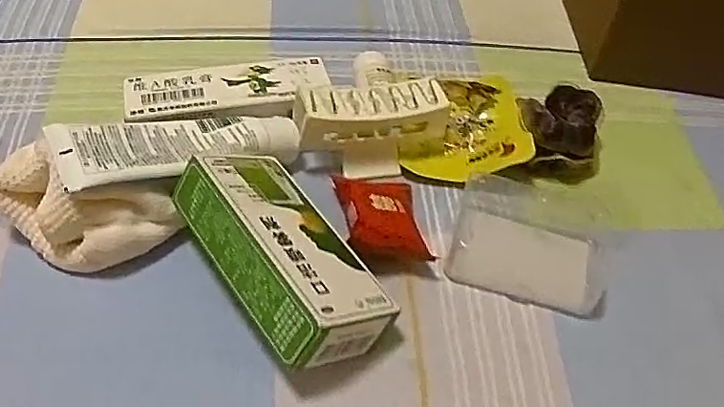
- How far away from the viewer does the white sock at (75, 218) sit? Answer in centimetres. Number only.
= 33.5
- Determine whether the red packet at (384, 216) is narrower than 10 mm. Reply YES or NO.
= NO
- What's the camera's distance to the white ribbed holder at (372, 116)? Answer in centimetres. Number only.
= 38.7
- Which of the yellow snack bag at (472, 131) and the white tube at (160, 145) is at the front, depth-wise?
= white tube
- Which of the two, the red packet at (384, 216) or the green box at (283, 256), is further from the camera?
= red packet
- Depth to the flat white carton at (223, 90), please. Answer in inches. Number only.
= 16.3
